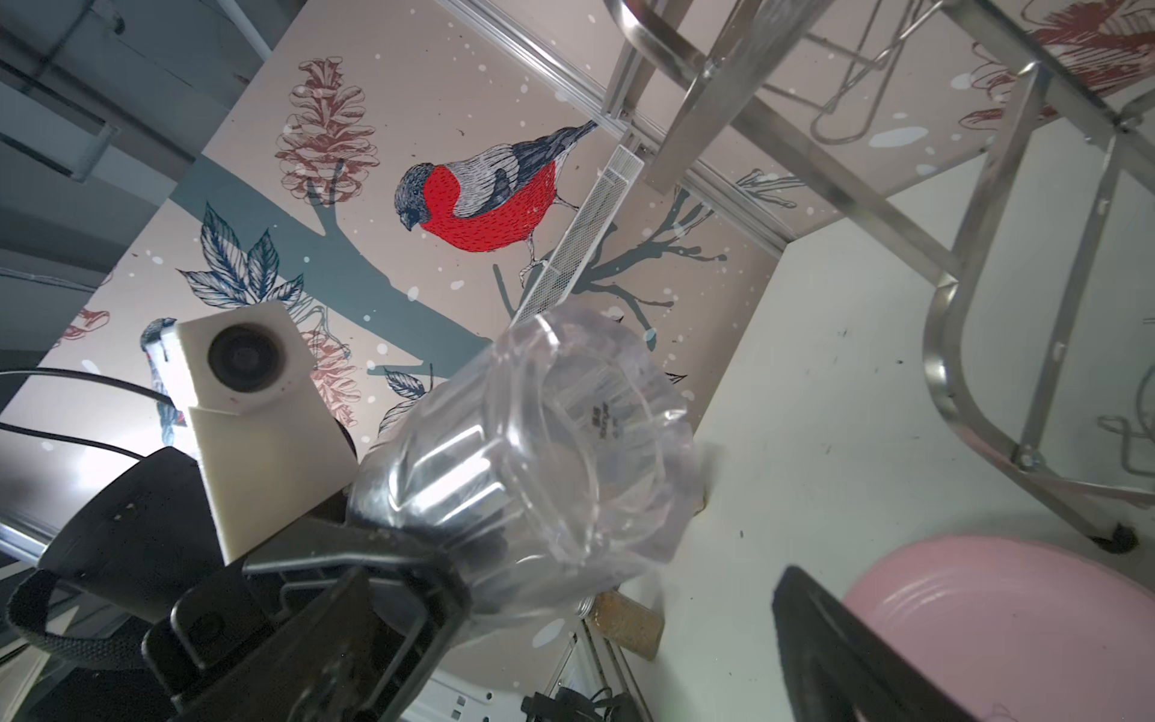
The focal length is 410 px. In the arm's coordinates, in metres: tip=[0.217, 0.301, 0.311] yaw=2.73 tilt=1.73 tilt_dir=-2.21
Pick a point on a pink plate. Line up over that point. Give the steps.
Pink plate: pixel (1020, 625)
Where the gripper would land: (571, 587)
Error right in the image ≈ 0.054 m
Error up in the image ≈ 0.110 m (measured in the arm's xy plane; from this camera angle, the point appears below the landing spot)
Image right, in the arm's axes = (cos(yaw), sin(yaw)) = (cos(2.73), sin(2.73)) = (-0.916, 0.400)
Image up, in the arm's axes = (-sin(yaw), cos(yaw)) = (-0.400, -0.916)
Move = error right * image right + error up * image up = 0.054 * (-0.916, 0.400) + 0.110 * (-0.400, -0.916) = (-0.093, -0.079) m
New position = tip + move = (0.217, 0.301) + (-0.093, -0.079) = (0.124, 0.222) m
Length of the move = sqrt((-0.093)^2 + (-0.079)^2) = 0.122 m
Lined up before the move (within 0.02 m)? 0.122 >= 0.02, so no
